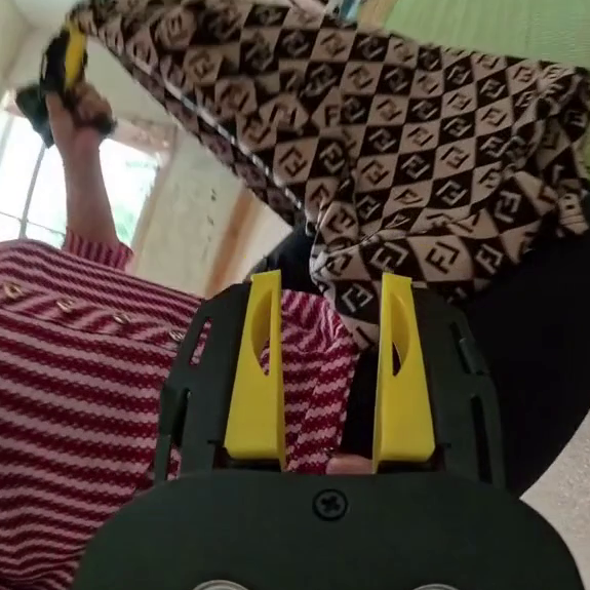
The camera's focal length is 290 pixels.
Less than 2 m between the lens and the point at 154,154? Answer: Nope
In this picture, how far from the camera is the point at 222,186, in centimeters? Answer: 296.1 cm
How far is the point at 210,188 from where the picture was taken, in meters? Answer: 2.967 m
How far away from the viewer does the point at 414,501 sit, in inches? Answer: 1.7 in
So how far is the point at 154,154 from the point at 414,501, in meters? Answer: 3.251 m
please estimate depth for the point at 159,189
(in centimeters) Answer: 276.2 cm
